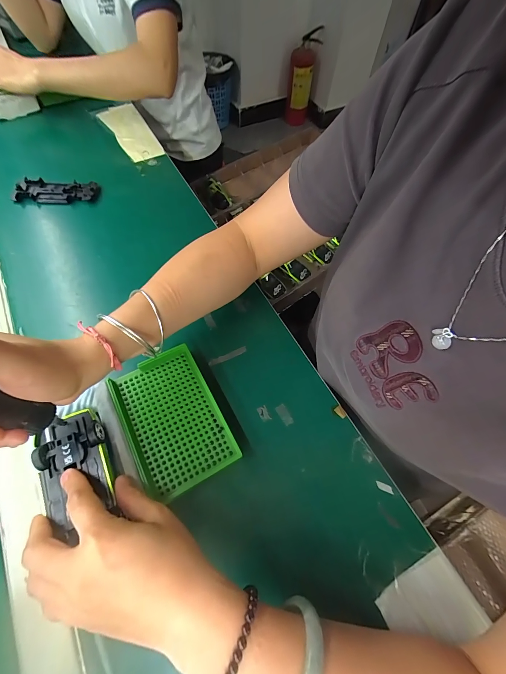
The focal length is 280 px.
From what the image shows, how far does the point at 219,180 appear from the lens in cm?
82.2

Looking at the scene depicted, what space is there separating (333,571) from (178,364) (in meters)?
0.248

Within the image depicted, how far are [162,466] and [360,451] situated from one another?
204mm

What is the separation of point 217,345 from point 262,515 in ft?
0.616

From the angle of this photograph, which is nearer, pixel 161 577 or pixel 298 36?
pixel 161 577

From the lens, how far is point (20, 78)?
496 millimetres

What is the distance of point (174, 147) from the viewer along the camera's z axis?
75.0 centimetres

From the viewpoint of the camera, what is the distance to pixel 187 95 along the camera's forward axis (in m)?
0.677

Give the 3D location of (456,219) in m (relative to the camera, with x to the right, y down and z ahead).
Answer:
(0.130, -0.075, 0.182)

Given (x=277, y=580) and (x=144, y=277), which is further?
(x=144, y=277)

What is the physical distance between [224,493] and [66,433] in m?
0.156

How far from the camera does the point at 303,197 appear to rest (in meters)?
0.257

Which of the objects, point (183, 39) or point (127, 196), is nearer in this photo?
point (127, 196)

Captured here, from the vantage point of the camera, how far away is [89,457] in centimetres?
24.4

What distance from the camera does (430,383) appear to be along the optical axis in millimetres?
210

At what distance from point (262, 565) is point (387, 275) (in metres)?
0.270

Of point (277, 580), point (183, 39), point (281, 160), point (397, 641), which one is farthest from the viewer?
point (281, 160)

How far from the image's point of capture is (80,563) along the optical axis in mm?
175

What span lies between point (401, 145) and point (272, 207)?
122 millimetres

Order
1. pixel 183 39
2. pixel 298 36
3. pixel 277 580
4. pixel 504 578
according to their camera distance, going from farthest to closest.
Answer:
pixel 298 36 → pixel 183 39 → pixel 504 578 → pixel 277 580

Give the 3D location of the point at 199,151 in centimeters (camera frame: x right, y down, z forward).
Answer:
(-14.2, -49.6, 76.1)

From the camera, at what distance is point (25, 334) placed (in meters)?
0.348

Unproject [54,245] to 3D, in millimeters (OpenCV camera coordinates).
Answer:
(-289, -133, 414)
